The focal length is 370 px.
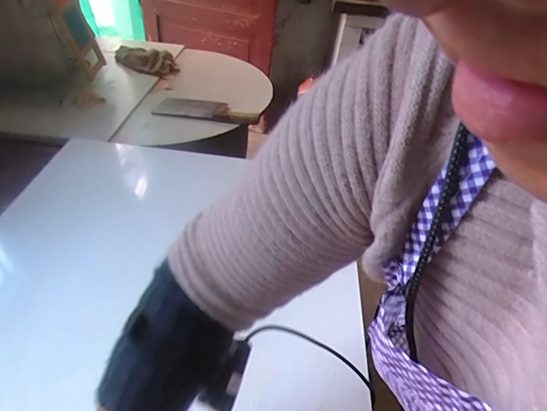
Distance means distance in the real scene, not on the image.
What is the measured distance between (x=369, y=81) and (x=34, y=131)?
0.948m

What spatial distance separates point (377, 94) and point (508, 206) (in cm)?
8.1

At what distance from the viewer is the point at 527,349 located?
6.83 inches

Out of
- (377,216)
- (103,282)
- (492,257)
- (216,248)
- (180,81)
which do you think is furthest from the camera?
(180,81)

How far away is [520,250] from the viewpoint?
0.172m

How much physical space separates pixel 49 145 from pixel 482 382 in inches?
37.65

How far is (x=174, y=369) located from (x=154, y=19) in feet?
7.642

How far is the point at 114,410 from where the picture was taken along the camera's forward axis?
28.8 cm

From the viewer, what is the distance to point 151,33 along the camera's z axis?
2170 mm

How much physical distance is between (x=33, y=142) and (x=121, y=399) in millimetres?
794

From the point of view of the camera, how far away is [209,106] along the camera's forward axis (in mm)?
1042

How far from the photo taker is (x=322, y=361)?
1.577 feet

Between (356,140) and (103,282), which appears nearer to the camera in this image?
(356,140)

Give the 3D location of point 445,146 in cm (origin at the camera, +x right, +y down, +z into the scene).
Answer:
(8.3, -2.9, 17.9)

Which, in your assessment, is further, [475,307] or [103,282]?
[103,282]

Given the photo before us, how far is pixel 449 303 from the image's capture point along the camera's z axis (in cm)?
21.1

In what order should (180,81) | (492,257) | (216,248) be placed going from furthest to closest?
1. (180,81)
2. (216,248)
3. (492,257)

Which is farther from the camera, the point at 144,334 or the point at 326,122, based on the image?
the point at 144,334

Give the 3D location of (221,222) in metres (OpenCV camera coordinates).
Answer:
(-0.041, 0.013, 0.288)

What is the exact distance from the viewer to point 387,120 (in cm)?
18.9

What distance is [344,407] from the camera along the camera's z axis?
1.494ft

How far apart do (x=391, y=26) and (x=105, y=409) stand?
337mm

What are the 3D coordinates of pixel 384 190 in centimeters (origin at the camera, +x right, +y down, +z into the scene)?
(5.8, -0.8, 19.3)
